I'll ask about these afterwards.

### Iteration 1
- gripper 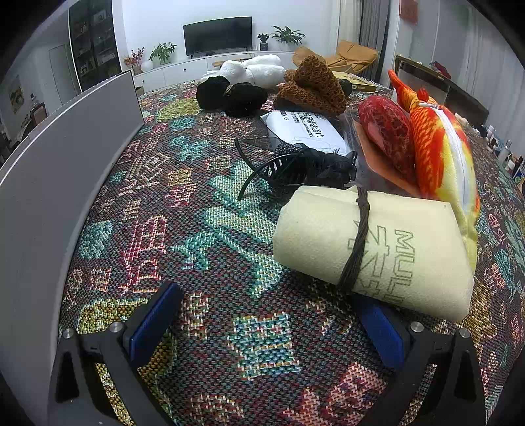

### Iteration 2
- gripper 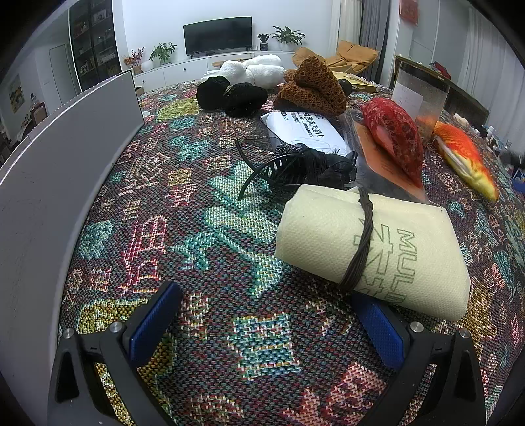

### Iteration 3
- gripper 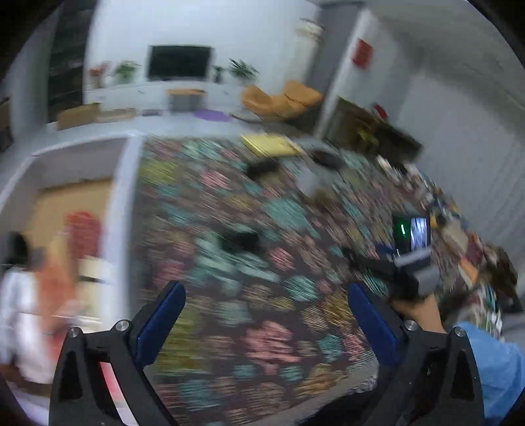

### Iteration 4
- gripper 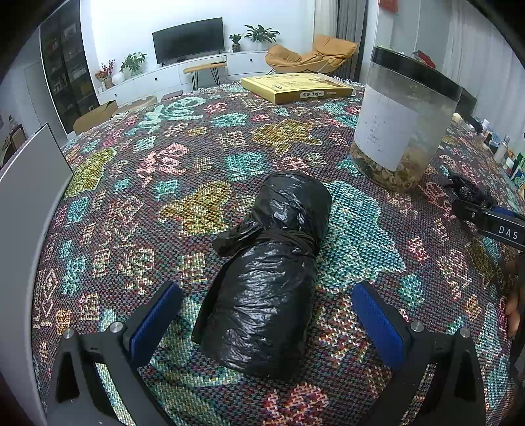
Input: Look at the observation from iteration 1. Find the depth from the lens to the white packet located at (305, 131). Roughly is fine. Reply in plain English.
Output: About 18 centimetres from the camera.
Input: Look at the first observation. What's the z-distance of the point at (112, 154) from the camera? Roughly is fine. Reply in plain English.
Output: The camera is 18 centimetres from the point at (112, 154).
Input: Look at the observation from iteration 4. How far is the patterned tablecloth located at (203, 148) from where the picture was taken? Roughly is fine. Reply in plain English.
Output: Depth: 18 centimetres.
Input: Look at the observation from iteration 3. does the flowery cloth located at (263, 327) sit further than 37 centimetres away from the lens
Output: no
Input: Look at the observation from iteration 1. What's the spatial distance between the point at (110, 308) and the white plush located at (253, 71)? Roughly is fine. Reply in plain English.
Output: Roughly 38 centimetres.
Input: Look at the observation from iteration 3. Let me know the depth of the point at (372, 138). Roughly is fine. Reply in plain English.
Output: I'd say 209 centimetres.
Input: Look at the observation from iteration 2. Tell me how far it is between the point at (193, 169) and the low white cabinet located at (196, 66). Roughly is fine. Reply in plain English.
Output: About 277 centimetres.
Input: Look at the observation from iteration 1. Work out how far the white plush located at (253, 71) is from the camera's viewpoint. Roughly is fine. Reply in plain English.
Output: Around 28 centimetres.
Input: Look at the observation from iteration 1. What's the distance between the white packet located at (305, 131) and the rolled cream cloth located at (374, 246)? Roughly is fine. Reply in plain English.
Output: 14 centimetres or so.
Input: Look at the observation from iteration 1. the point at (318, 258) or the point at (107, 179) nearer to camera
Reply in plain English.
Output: The point at (318, 258) is closest.
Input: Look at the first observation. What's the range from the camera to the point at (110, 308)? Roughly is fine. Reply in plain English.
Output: Somewhere near 10 centimetres.
